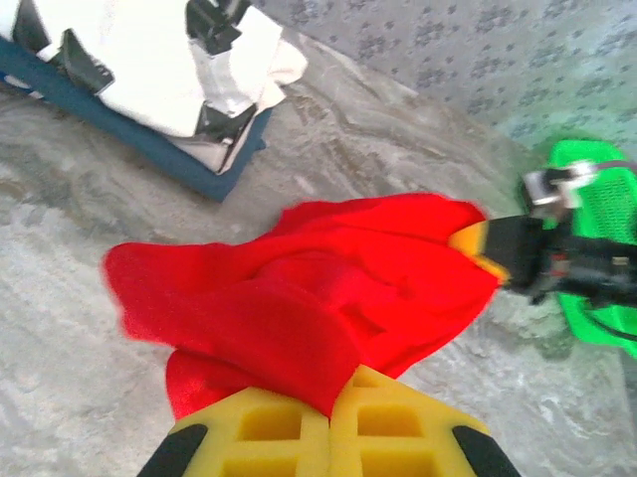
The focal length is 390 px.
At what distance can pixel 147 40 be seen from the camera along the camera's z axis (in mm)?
357

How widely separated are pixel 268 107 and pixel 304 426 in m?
0.44

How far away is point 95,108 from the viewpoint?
346 mm

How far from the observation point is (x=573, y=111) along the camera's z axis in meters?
0.69

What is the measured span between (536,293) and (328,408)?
14.12 inches

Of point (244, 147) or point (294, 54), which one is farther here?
point (294, 54)

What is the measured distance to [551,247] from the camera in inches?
13.18

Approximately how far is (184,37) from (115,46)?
7.8 centimetres

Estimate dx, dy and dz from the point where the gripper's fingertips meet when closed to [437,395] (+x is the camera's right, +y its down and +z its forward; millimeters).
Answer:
(147, 169, 414)

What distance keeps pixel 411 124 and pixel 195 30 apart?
0.37m

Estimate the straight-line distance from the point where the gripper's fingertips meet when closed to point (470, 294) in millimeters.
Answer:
289

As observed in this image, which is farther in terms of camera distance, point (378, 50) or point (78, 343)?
point (378, 50)

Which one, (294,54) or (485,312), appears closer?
(294,54)

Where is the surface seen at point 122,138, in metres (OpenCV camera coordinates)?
(-0.190, -0.095, 0.367)

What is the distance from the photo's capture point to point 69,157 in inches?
15.23

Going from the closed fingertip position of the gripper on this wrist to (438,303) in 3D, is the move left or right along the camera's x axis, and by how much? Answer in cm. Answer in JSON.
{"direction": "right", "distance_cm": 9.7}

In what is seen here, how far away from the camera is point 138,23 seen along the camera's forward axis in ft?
1.17

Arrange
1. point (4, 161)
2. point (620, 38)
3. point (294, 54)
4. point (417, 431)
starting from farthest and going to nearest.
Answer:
1. point (620, 38)
2. point (294, 54)
3. point (4, 161)
4. point (417, 431)

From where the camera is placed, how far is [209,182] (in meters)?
0.41

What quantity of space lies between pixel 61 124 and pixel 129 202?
10.3 cm

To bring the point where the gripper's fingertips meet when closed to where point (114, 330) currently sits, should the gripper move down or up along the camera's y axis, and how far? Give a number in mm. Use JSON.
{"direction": "down", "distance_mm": 50}

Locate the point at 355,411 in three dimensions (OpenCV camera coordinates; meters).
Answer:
(0.006, 0.031, 0.069)

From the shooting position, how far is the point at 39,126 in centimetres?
38.3

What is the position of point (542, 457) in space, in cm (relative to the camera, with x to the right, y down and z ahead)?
(31.8, 31.7, 55.9)

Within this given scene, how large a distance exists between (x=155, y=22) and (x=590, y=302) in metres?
0.48

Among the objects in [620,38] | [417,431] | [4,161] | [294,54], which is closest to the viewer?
[417,431]

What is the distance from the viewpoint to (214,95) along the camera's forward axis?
0.38m
